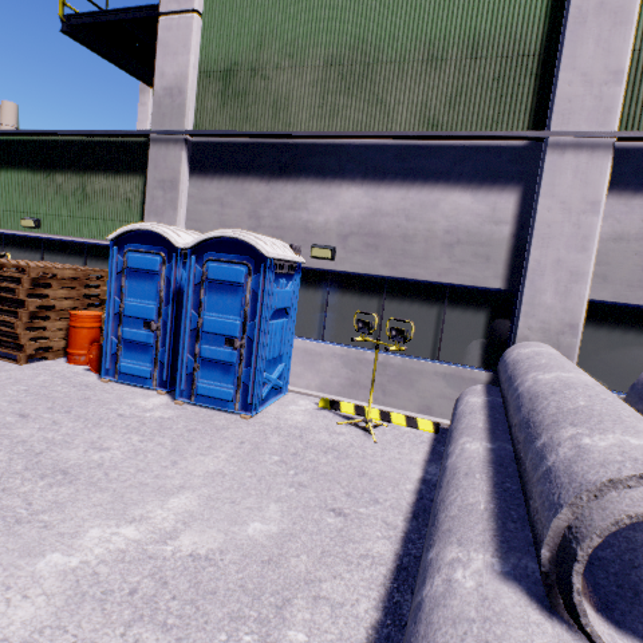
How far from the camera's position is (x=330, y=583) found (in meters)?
3.51

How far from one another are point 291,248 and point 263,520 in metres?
4.93

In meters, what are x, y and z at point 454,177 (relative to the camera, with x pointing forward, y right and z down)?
(7.57, 2.38, -2.57)

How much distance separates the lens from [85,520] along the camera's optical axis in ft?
13.0

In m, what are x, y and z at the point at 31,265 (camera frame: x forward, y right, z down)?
(8.29, -5.59, -1.08)

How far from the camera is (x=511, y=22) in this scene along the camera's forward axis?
709 centimetres

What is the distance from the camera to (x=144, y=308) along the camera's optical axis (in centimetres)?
769

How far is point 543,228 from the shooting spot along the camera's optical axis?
6960 millimetres

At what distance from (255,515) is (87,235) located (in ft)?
29.7

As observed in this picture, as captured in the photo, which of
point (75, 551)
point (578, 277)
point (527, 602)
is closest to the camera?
point (527, 602)

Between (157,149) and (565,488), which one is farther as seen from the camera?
(157,149)

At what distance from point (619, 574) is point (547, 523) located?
96cm

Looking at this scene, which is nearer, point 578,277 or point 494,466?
point 494,466

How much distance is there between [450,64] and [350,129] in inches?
80.3

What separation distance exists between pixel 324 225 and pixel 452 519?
6351mm

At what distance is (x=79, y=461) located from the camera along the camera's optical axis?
5.00m

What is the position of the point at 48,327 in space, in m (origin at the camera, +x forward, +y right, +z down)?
(8.90, -5.62, 0.11)

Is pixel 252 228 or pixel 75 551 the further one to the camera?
pixel 252 228

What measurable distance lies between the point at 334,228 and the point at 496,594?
23.0ft

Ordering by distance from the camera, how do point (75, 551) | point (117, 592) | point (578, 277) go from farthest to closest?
point (578, 277)
point (75, 551)
point (117, 592)

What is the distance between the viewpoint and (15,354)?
8.47 m

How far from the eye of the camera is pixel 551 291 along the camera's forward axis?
6988mm

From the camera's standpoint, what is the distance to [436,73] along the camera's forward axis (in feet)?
24.8
